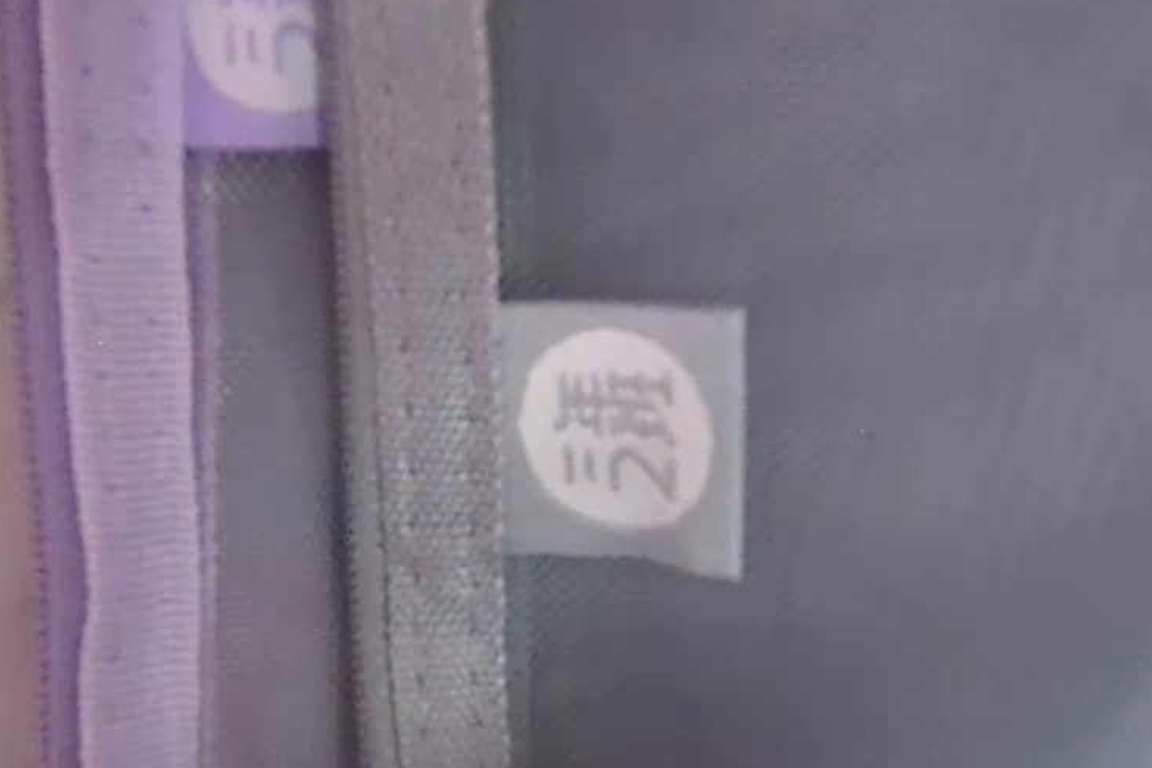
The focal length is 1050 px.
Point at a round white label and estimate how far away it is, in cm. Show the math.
Location: (617, 426)
Edges: (520, 400), (713, 456)
Span in pixels = sqrt((713 - 520)^2 + (456 - 400)^2) = 201 px
Real span: about 1.6 cm
Distance from the camera = focal length * real span / span in pixels = 1050 * 1.6 / 201 = 8.4 cm
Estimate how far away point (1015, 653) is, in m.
0.087
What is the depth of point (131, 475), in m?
0.085
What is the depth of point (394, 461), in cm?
8.5
